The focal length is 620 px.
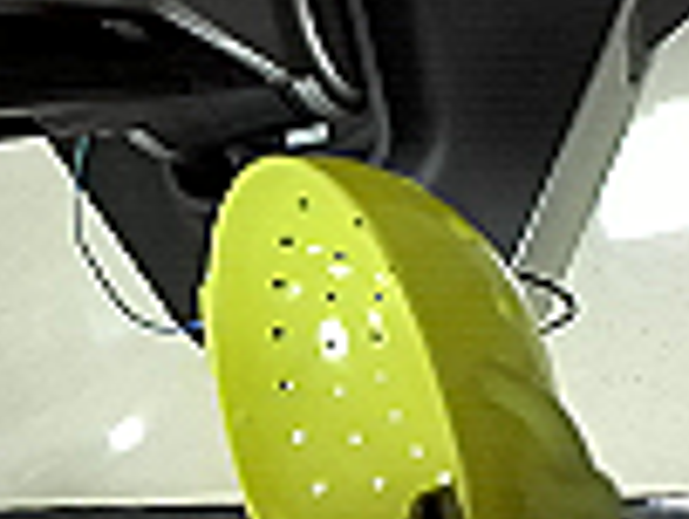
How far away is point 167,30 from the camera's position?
1.131 ft

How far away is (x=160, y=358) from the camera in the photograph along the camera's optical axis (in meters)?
1.128

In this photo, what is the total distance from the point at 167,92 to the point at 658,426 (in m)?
0.691

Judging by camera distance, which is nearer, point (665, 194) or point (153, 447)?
point (665, 194)

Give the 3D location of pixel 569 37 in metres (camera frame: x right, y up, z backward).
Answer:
(0.139, 0.138, -0.364)

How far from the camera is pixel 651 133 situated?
2.109 ft

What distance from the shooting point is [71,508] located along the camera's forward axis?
53.72 inches

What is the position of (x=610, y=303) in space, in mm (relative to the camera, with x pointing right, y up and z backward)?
(324, -54, -719)

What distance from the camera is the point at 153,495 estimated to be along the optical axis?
4.141 feet

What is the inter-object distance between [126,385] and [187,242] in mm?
713

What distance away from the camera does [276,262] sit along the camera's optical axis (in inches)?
8.49

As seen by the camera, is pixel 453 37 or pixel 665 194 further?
pixel 665 194

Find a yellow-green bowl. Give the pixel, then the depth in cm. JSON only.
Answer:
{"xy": [364, 372], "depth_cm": 21.2}

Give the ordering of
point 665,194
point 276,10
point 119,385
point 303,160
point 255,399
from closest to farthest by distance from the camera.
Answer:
point 303,160 < point 255,399 < point 276,10 < point 665,194 < point 119,385

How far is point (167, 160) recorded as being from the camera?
0.528 m

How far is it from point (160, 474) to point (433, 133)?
3.378ft

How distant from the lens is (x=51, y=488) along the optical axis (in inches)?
56.65

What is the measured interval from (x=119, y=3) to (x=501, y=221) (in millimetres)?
253
